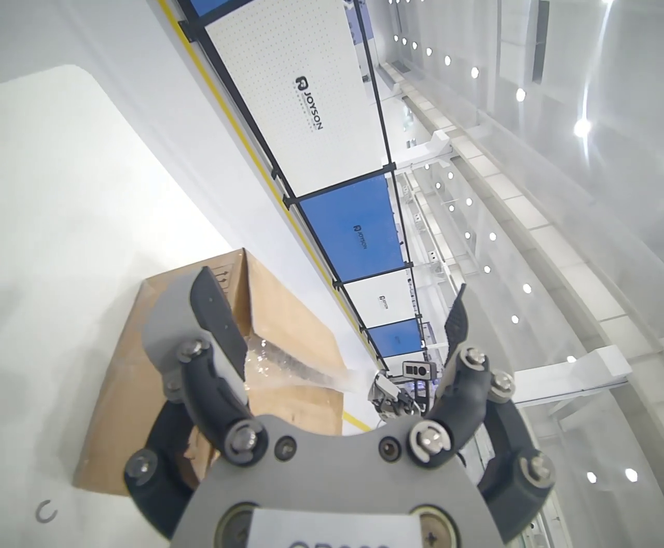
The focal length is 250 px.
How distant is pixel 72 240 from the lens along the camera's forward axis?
25.7 centimetres

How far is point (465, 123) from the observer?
309.81 inches

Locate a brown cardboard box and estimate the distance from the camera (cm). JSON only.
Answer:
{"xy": [124, 374], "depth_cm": 25.1}

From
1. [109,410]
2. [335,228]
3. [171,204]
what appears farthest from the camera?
[335,228]

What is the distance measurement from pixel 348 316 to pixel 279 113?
296.5 centimetres

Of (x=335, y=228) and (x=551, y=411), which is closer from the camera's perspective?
(x=335, y=228)

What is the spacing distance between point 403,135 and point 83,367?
9.018m

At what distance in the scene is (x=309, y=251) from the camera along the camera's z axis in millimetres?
3019

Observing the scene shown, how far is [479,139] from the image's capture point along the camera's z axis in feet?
25.629

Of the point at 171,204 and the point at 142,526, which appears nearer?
the point at 142,526

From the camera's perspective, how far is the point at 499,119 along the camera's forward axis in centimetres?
709.0

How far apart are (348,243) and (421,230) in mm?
5468

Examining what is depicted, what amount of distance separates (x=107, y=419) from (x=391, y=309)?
4.162 m

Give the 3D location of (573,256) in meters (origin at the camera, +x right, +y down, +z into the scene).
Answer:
(6.158, -0.455, 6.174)

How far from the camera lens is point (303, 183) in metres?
2.474

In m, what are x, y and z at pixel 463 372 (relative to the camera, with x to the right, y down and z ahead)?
(0.040, 0.032, 0.078)

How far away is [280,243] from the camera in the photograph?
7.651 feet

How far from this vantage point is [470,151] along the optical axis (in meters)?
7.860

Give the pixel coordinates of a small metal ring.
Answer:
(46, 512)
